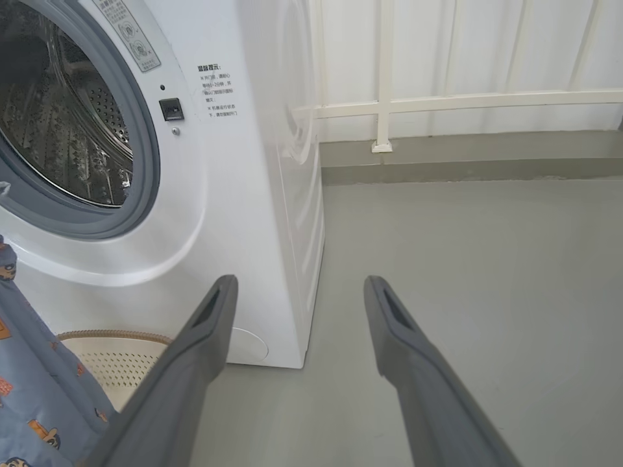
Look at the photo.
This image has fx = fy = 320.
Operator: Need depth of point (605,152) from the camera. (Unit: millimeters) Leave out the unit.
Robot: 974
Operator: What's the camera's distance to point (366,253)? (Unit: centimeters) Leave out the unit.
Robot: 81.4
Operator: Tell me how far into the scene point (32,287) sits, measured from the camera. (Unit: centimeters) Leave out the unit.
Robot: 51.3
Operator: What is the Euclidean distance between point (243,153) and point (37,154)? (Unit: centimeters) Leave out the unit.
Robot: 54.4
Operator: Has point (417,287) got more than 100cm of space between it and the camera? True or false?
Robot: False
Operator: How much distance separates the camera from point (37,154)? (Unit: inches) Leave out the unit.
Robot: 23.0
